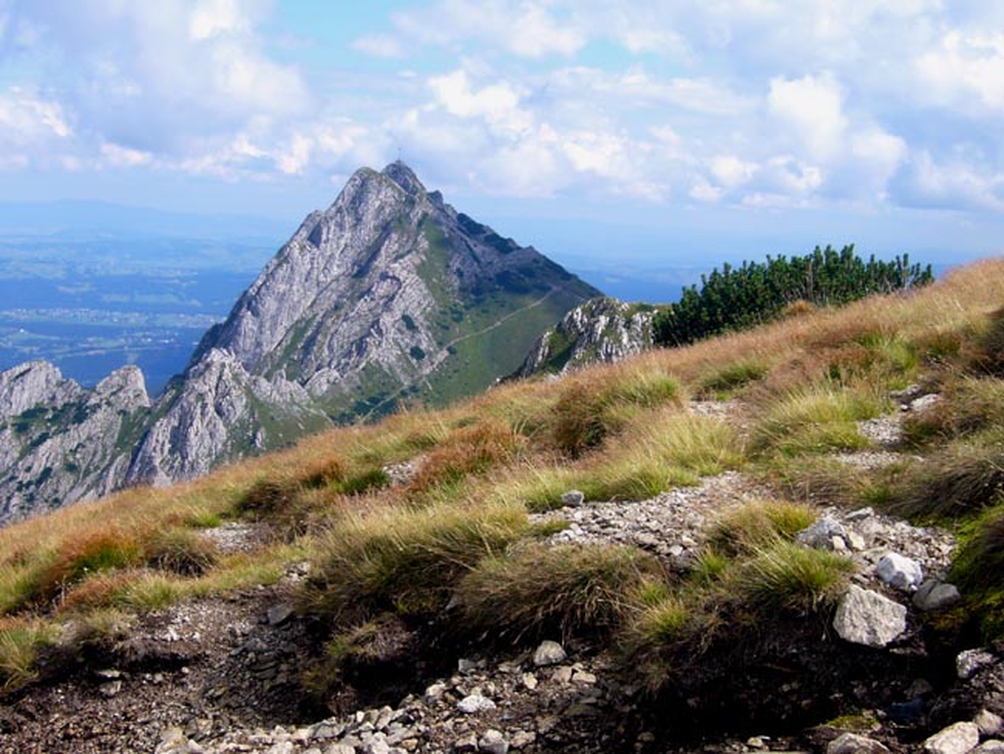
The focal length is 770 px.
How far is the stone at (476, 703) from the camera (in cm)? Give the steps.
Edge pixels: (456, 708), (493, 701)
Actual size ≈ 26.9 cm
Size in the image = sqrt((493 - 456)^2 + (708 - 701)^2) = 38 px
Depth = focal length * actual size / size in the image = 770 * 26.9 / 38 = 545.1 cm
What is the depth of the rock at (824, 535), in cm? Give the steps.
Edge pixels: (796, 537), (846, 543)
Actual size ≈ 38.5 cm
Size in the image = sqrt((846 - 796)^2 + (543 - 537)^2) = 50 px
Depth = focal length * actual size / size in the image = 770 * 38.5 / 50 = 592.9 cm
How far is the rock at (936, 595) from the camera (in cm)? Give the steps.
Edge pixels: (913, 596), (960, 596)
Actual size ≈ 31.2 cm
Size in the image = 960 - 913 = 47 px
Depth = focal length * actual size / size in the image = 770 * 31.2 / 47 = 511.1 cm
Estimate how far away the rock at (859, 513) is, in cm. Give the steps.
Edge pixels: (844, 520), (873, 510)
Actual size ≈ 26.0 cm
Size in the image = sqrt((873 - 844)^2 + (520 - 510)^2) = 31 px
Depth = focal length * actual size / size in the image = 770 * 26.0 / 31 = 645.8 cm
